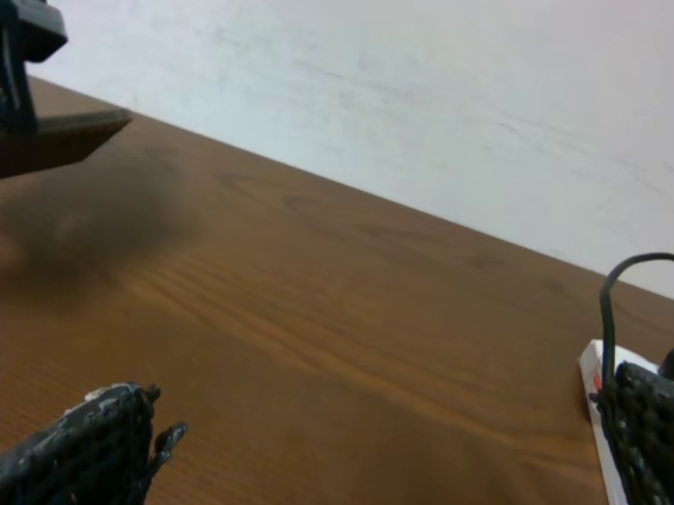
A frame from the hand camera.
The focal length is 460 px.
Input: What's the camera depth reading for the spot at pixel [407, 118]?
A) 218 mm
B) 356 mm
C) 582 mm
D) 952 mm
Output: C
Input: the depth at the spot at pixel [372, 312]?
A) 187 mm
B) 85 mm
C) 408 mm
Output: C
Input: Tell me how far into the scene the spot at pixel [486, 458] sits, measured from the camera.
A) 136 mm
B) 640 mm
C) 295 mm
D) 63 mm
Output: C
Input: Which one's further back, the spot at pixel [368, 21] or the spot at pixel [233, 90]?
A) the spot at pixel [368, 21]
B) the spot at pixel [233, 90]
Output: B
Input: Check which of the spot at pixel [412, 157] and the spot at pixel [20, 415] is farther from the camera.
A) the spot at pixel [412, 157]
B) the spot at pixel [20, 415]
Output: A
